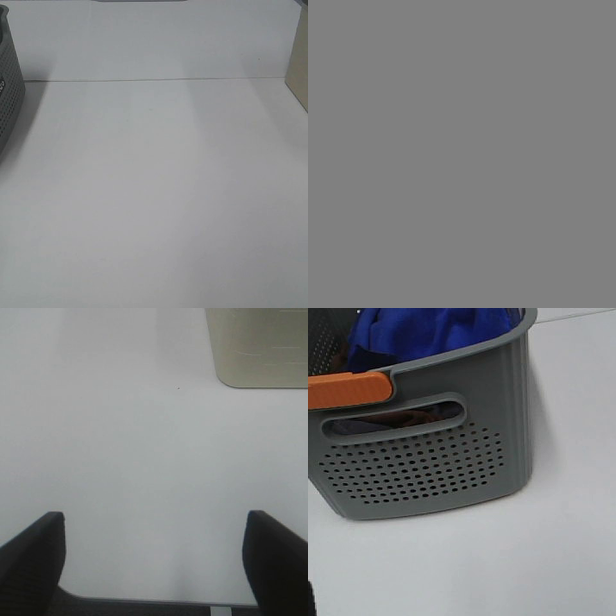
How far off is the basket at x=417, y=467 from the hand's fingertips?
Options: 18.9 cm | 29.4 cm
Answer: 29.4 cm
